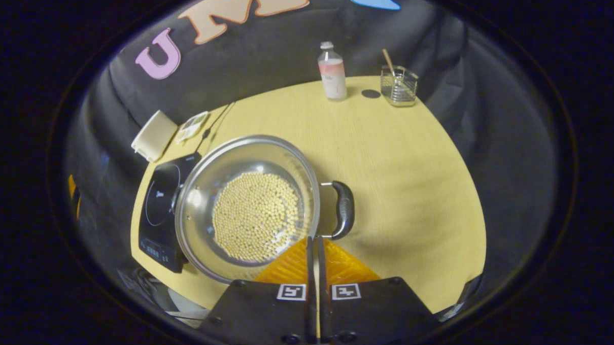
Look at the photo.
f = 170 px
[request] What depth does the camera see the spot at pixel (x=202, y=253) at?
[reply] About 190 mm
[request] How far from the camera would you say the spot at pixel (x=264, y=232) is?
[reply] About 230 mm
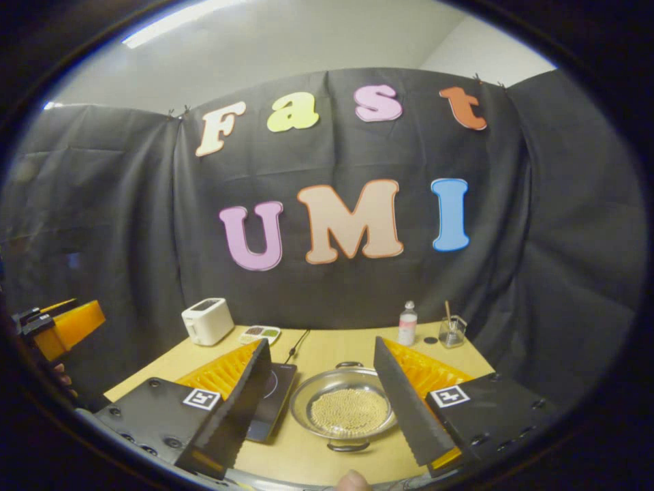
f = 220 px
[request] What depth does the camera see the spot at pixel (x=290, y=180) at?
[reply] About 773 mm
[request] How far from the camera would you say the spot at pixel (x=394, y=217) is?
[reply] About 751 mm
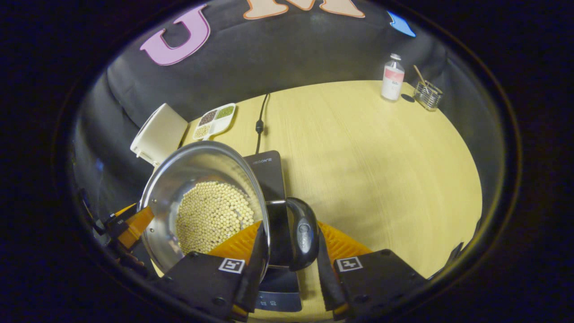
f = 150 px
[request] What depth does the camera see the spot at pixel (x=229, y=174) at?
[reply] About 191 mm
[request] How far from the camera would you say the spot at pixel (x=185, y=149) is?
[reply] About 179 mm
